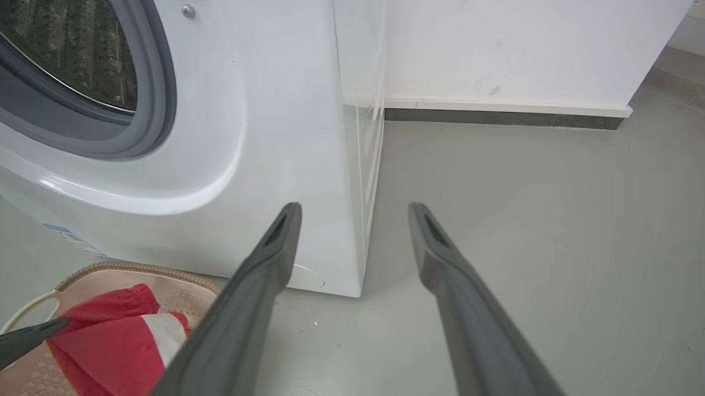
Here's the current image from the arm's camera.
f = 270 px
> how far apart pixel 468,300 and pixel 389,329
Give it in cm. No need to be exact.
44 centimeters
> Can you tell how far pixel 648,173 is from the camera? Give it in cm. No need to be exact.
64 centimeters
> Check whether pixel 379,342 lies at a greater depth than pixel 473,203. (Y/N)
N
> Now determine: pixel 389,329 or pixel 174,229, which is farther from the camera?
pixel 389,329
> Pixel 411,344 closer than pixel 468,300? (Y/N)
N
